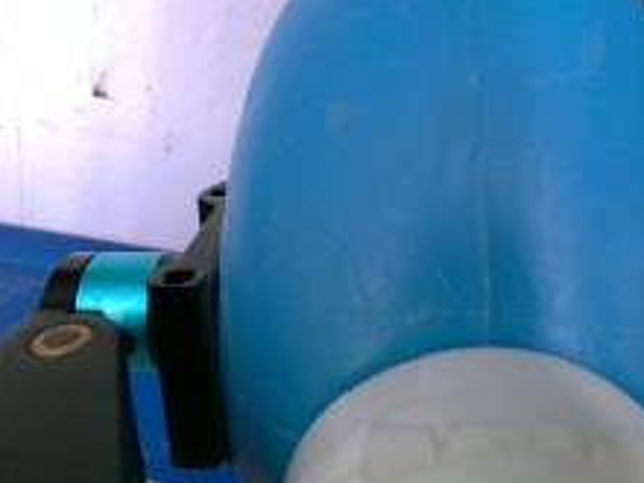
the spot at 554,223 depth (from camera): 7 cm
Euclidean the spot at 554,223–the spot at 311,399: 3 cm
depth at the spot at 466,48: 7 cm
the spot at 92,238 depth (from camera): 35 cm
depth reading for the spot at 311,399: 7 cm
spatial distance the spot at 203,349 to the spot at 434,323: 3 cm
